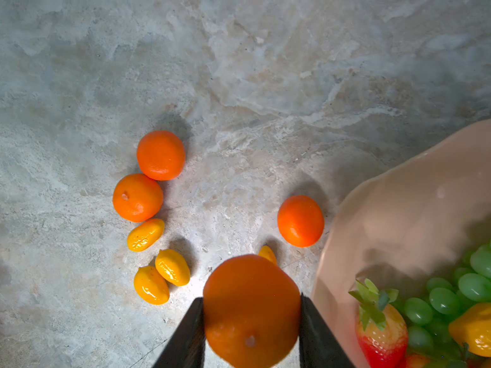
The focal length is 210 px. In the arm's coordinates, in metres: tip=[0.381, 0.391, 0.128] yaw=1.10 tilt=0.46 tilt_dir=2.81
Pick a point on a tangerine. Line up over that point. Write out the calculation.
Tangerine: at (251, 322)
Going straight down, the gripper lands at: (248, 309)
Gap right in the image: about 0.003 m
Gap up in the image: about 0.006 m, ignoring height (the point only appears below the landing spot because of the viewpoint)
Image right, in the arm's axes = (cos(yaw), sin(yaw)) = (cos(1.10), sin(1.10)) = (0.454, 0.891)
Image up, in the arm's axes = (-sin(yaw), cos(yaw)) = (-0.891, 0.454)
Move = gap right * image right + gap up * image up = 0.003 * (0.454, 0.891) + 0.006 * (-0.891, 0.454) = (-0.004, 0.005) m
Goal = tip + move = (0.381, 0.391) + (-0.004, 0.005) = (0.377, 0.396) m
Length of the move = sqrt((-0.004)^2 + 0.005^2) = 0.006 m
Lined up before the move (within 0.02 m)? 0.006 < 0.02, so yes
